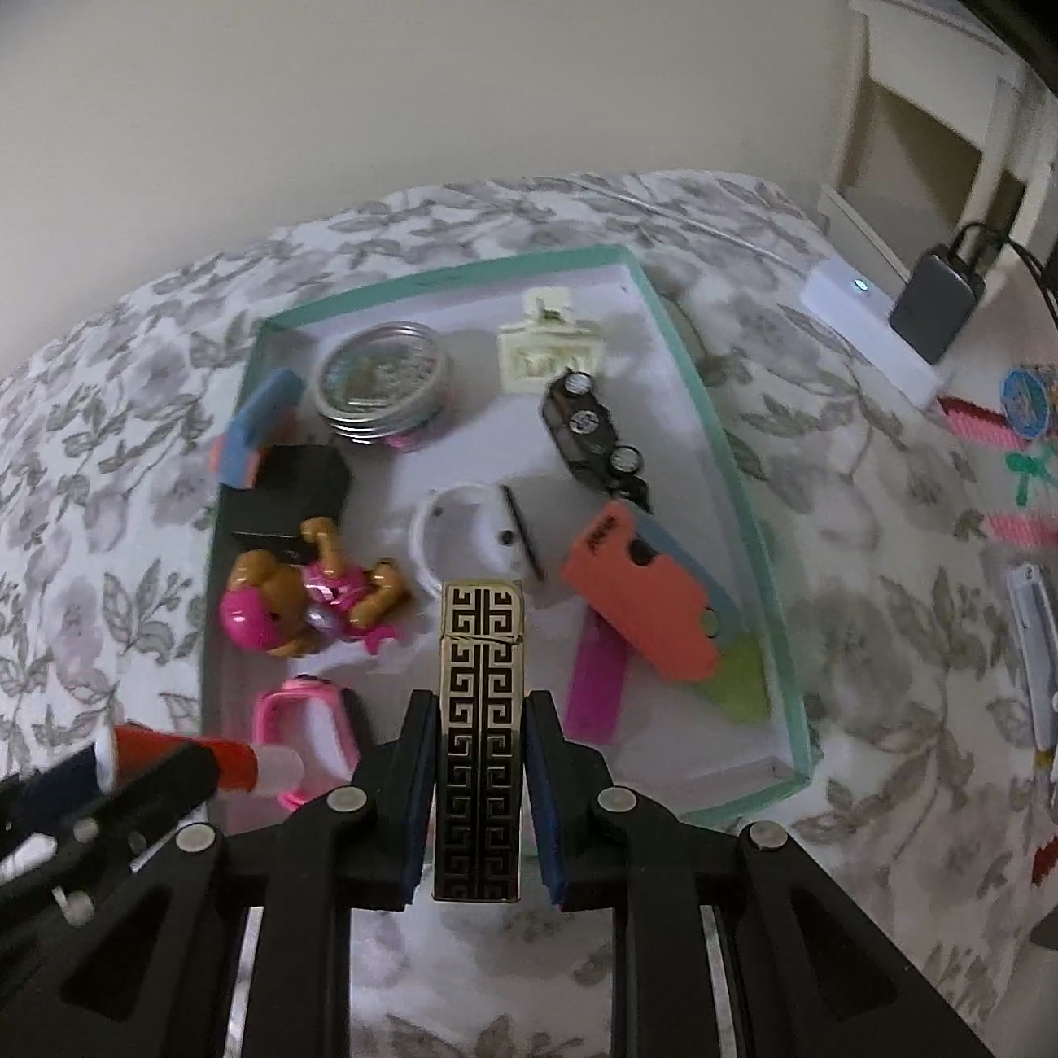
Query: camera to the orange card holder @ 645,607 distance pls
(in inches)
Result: About 6.6 inches.
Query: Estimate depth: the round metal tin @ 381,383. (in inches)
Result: About 8.8 inches from the camera.
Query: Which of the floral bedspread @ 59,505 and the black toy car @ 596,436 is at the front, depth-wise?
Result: The nearer one is the black toy car.
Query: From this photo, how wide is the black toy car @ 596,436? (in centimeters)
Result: About 2.6 centimeters, judging by the image.
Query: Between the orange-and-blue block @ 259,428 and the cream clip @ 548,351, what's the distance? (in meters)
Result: About 0.139 meters apart.
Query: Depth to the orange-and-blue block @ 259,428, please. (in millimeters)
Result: The camera is 205 millimeters from the orange-and-blue block @ 259,428.
